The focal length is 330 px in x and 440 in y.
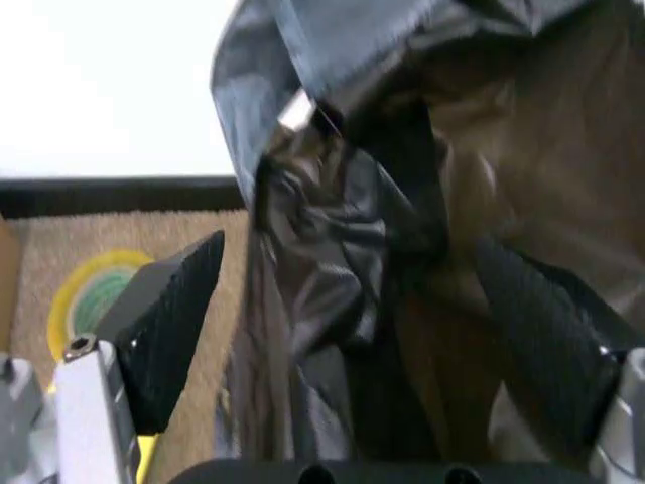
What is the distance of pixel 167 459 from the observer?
35.3 cm

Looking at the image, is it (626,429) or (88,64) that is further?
(88,64)

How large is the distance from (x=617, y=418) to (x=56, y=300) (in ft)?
1.512

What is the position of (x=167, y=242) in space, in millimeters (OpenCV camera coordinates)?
(-217, -3, 457)

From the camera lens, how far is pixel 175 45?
330 millimetres

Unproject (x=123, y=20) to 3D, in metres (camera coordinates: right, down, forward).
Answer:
(-0.188, -0.159, 0.305)

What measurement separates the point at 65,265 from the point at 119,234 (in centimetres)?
6.8

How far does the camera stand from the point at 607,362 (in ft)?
0.234

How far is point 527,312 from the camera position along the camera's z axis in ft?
0.314

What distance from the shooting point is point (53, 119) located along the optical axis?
356 millimetres

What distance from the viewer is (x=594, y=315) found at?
0.080 m

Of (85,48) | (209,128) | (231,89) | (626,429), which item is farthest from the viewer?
(209,128)

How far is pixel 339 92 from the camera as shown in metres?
0.179

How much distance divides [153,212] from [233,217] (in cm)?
11.2

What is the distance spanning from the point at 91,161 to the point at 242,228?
0.198 metres

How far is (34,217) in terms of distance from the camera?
0.433 m

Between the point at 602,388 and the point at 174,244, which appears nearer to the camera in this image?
the point at 602,388

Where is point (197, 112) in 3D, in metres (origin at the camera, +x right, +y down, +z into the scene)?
(-0.148, -0.118, 0.385)

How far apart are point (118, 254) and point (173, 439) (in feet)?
0.576

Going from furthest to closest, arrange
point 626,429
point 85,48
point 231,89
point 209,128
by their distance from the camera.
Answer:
point 209,128 > point 85,48 > point 231,89 > point 626,429

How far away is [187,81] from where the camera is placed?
357 millimetres

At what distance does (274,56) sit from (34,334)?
39.4 centimetres

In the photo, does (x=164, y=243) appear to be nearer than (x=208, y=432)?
No
